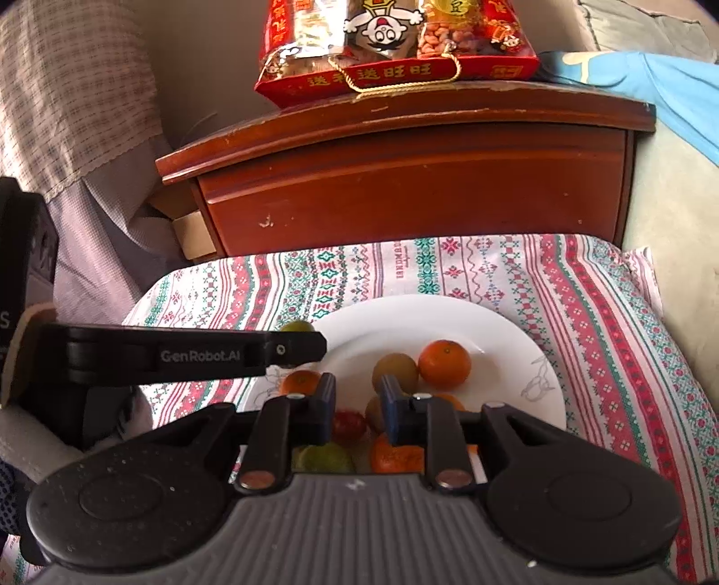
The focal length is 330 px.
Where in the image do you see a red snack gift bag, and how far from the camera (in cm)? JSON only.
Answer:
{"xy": [396, 49], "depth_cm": 35.0}

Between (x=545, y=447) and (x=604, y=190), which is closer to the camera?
(x=545, y=447)

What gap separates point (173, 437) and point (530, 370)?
202 millimetres

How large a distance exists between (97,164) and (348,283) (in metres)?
0.429

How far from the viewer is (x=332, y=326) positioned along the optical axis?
0.872ft

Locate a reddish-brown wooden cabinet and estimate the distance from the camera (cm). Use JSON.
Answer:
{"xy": [417, 179], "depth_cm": 27.5}

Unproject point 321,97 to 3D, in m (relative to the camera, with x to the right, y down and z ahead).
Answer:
(-0.052, -0.313, 0.440)

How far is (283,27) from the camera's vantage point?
361mm

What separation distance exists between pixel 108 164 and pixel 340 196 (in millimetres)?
394

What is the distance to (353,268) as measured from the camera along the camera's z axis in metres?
0.324

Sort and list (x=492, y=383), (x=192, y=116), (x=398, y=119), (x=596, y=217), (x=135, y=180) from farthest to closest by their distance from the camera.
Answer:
(x=192, y=116), (x=135, y=180), (x=596, y=217), (x=398, y=119), (x=492, y=383)

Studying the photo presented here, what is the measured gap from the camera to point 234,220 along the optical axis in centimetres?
31.8

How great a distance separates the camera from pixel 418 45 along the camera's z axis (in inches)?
13.44

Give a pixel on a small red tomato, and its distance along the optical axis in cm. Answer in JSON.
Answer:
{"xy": [348, 424], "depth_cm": 18.1}

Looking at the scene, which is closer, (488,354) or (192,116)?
(488,354)

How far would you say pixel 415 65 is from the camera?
0.363 metres

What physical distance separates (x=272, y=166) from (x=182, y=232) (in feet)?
0.910

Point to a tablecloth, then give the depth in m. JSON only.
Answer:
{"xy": [597, 315], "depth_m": 0.222}

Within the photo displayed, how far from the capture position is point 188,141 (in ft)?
2.110

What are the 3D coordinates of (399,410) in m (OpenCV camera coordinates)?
(0.014, 0.033, 0.099)

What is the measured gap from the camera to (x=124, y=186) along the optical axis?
405mm
